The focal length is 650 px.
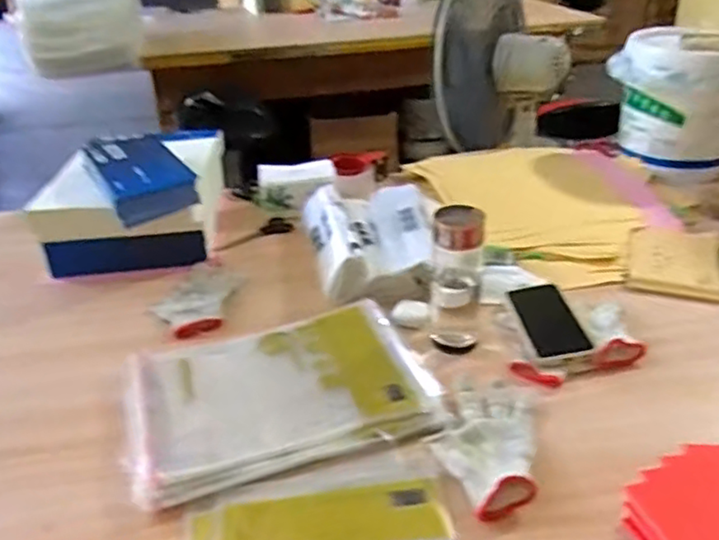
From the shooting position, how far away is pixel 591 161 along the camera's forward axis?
1.262 meters

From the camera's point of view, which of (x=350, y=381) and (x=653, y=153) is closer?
(x=350, y=381)

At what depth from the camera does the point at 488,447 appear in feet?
2.234

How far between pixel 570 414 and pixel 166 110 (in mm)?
1927

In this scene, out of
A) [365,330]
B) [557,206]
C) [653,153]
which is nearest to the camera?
[365,330]

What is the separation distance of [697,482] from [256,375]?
0.481 meters

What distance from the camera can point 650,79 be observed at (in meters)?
1.217

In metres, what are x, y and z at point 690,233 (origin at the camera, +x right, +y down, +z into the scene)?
(0.554, -0.061, 1.086)

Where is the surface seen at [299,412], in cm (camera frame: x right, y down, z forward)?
(-6.7, 16.0, 73.0)

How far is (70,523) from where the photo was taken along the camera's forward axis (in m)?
0.628

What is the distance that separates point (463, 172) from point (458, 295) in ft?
1.749

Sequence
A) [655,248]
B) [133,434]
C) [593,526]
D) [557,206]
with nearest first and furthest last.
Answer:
[593,526] < [133,434] < [655,248] < [557,206]

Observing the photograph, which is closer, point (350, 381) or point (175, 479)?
point (175, 479)

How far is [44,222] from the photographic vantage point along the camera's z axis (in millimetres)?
995

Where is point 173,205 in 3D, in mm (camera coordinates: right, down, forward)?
(-285, -99, 994)

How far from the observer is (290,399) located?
750mm

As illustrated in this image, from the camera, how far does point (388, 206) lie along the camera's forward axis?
1116mm

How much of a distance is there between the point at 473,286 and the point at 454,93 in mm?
882

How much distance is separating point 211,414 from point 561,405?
1.311ft

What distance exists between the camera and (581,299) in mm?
917

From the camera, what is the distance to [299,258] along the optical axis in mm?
1076

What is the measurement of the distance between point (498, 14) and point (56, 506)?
1348 millimetres

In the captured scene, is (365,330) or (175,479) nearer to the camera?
(175,479)
